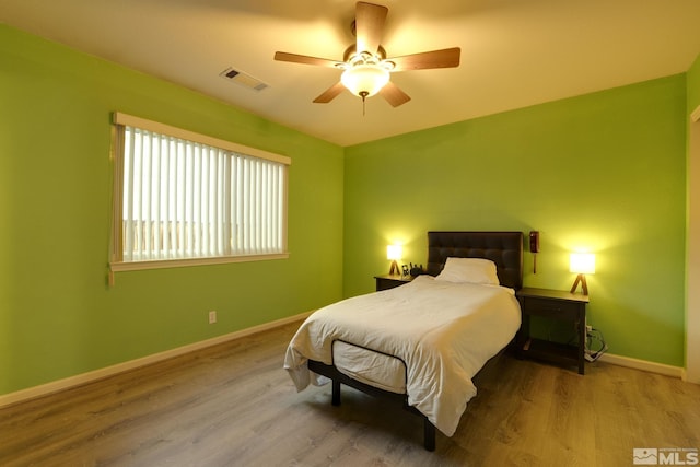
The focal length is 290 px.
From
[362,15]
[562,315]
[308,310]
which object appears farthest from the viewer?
[308,310]

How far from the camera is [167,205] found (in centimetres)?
284

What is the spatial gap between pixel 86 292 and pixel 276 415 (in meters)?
1.85

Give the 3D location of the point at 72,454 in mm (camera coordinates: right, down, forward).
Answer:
(-1535, 1223, 1620)

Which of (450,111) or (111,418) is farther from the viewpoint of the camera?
(450,111)

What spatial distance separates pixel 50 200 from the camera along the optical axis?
2.23m

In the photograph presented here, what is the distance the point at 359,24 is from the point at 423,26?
0.56 metres

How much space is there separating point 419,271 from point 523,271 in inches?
46.0

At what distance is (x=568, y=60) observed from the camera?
2387 mm

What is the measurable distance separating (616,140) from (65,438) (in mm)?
4898

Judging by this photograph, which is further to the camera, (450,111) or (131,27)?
(450,111)

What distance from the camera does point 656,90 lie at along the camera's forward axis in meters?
2.66

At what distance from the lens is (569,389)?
92.2 inches

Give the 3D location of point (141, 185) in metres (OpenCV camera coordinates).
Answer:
(-1.90, -0.44, 2.67)

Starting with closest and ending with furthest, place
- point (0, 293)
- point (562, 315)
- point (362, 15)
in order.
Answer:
point (362, 15), point (0, 293), point (562, 315)

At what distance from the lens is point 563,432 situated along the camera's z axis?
1818 millimetres

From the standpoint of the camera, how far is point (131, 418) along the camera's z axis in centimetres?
194

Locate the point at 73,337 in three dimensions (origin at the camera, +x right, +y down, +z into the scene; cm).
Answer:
(-219, 82, 232)

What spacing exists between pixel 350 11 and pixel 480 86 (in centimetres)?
156

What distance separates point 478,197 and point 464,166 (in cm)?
43

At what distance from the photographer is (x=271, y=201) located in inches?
150

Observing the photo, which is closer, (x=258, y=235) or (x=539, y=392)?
(x=539, y=392)

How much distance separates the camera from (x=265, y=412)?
2.02 metres
